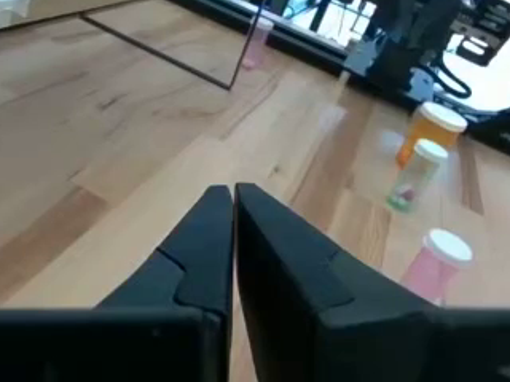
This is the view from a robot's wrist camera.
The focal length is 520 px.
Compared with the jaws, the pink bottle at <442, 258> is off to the right.
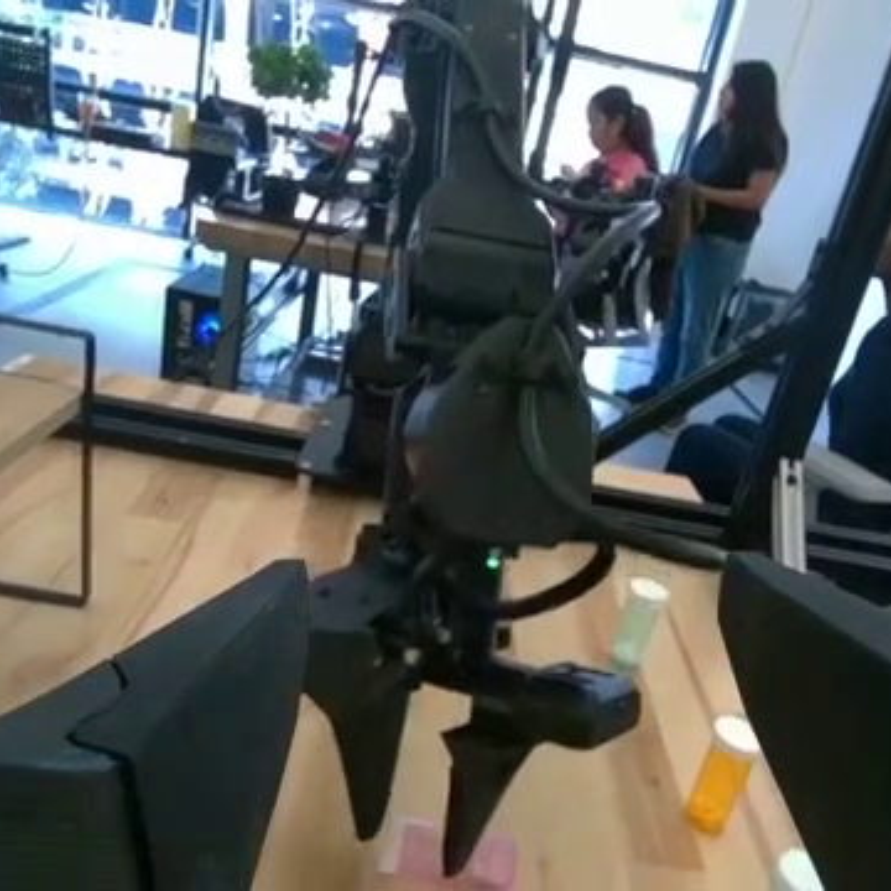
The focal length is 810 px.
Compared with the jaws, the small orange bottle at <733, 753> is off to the right.
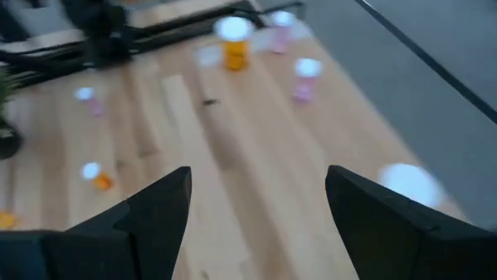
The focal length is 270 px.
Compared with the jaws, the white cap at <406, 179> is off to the right.
